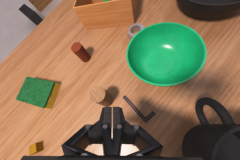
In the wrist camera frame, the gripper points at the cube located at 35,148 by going down.
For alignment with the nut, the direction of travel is right.
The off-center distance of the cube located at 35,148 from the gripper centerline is 164 millimetres left.
